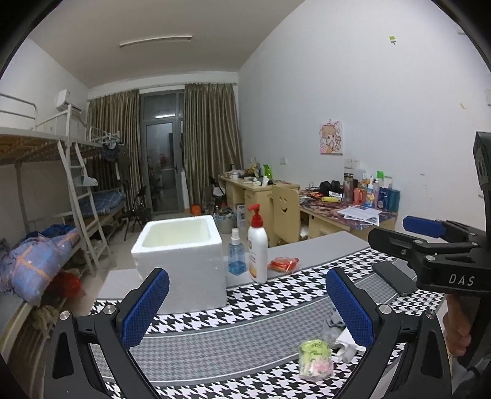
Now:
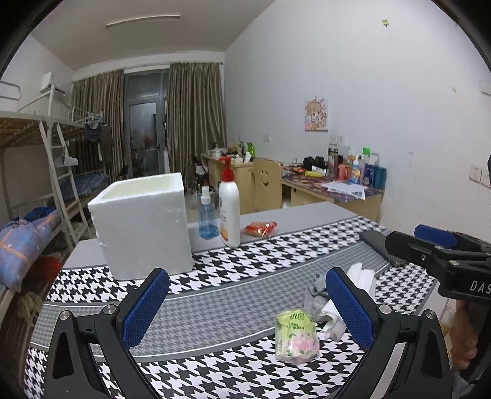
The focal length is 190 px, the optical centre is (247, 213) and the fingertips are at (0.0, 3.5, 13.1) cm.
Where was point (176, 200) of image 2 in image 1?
[216, 251]
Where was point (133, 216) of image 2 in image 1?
[176, 263]
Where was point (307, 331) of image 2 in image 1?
[324, 356]
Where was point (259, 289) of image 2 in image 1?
[285, 322]
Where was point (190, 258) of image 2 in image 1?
[224, 295]
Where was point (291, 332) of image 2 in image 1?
[311, 357]
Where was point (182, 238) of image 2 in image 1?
[219, 280]
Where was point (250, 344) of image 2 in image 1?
[279, 367]
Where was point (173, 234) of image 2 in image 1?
[212, 277]
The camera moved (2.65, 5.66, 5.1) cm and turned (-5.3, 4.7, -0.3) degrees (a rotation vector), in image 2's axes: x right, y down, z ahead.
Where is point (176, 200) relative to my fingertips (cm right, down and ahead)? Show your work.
Match in image 1: (216, 251)
Lens distortion: too large to triangulate
Estimated depth ≈ 28.2 cm
Right of the camera ≈ -11.0 cm
Down from the camera ≈ -2.1 cm
Offset = (right, down, depth) - fingertips = (-11.0, -2.1, 28.2) - (0.0, 3.5, 13.1) = (-11.0, -5.6, 15.1) cm
Would the fingertips close on that exact spot? no
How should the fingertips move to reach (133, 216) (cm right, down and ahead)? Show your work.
Match in image 1: (176, 263)
Lens distortion: too large to triangulate
Estimated depth ≈ 26.2 cm
Right of the camera ≈ -18.0 cm
Down from the camera ≈ 0.4 cm
Offset = (right, down, depth) - fingertips = (-18.0, 0.4, 26.2) - (0.0, 3.5, 13.1) = (-18.0, -3.1, 13.1) cm
Would the fingertips close on that exact spot? no
